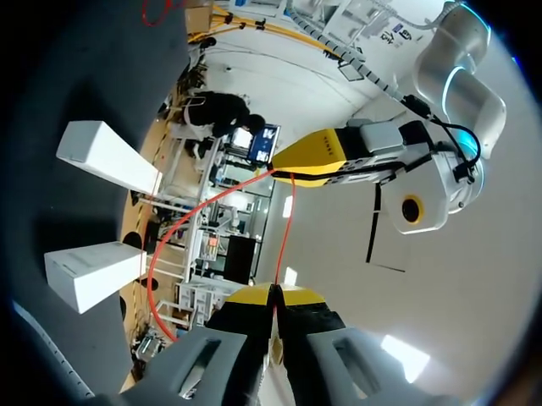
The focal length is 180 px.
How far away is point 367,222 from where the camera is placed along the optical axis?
78.02 inches

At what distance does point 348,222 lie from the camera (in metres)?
2.354

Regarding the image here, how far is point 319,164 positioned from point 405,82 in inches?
105.48

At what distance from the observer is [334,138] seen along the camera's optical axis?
0.360ft

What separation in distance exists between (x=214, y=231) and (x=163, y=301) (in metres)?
1.760

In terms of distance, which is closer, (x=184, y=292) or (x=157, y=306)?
(x=157, y=306)

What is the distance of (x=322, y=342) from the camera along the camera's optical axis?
0.152ft

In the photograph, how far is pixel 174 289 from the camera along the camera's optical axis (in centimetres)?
358.3

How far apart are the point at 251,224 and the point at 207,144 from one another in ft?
12.029

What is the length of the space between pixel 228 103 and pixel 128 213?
150.4cm

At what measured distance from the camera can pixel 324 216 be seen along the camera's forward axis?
3.057 metres

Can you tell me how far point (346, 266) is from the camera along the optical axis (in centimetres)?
213.9

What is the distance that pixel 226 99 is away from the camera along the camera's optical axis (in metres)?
1.489

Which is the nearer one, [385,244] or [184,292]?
[385,244]

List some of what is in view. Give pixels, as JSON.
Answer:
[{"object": "thin red strap", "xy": [287, 228]}]

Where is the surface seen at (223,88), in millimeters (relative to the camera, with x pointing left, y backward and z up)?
(921, -2528, 2075)

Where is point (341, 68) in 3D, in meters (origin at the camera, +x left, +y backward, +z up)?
(-0.631, -1.245, 1.323)

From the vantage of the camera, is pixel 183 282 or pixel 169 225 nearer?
pixel 169 225
